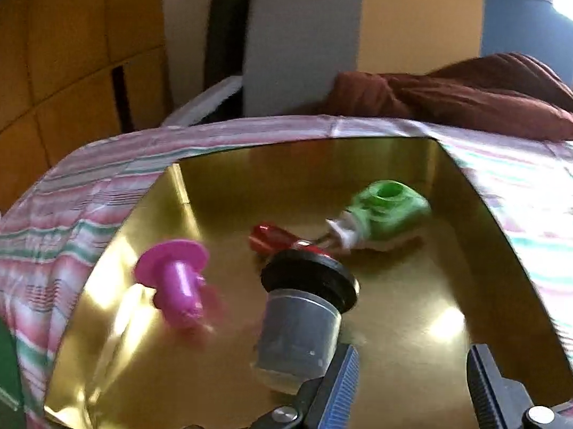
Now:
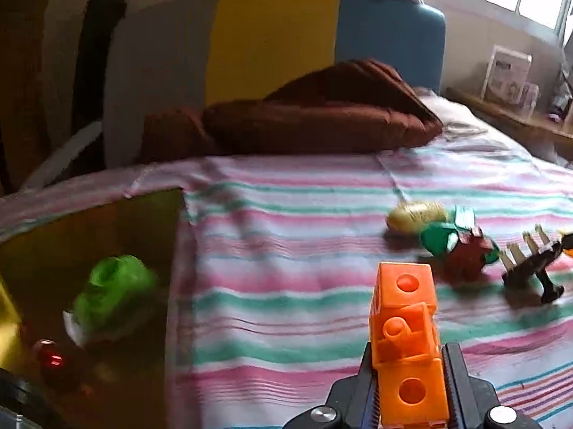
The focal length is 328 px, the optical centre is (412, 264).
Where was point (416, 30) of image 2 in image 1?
[553, 31]
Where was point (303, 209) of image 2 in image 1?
[510, 177]
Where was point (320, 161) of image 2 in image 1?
[503, 140]
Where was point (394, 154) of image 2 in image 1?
[558, 144]
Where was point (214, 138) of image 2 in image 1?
[405, 104]
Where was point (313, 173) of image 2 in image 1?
[503, 149]
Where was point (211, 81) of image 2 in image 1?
[362, 53]
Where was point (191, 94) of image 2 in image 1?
[342, 63]
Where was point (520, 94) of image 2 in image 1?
out of view
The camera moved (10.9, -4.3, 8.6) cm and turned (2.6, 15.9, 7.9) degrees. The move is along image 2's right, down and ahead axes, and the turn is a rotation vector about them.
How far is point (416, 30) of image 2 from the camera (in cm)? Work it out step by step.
In image 1: (553, 31)
Lens distortion: too large to triangulate
Depth: about 86.5 cm
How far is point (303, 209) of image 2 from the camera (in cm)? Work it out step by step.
In image 1: (510, 177)
Lens distortion: too large to triangulate
Depth: about 32.4 cm
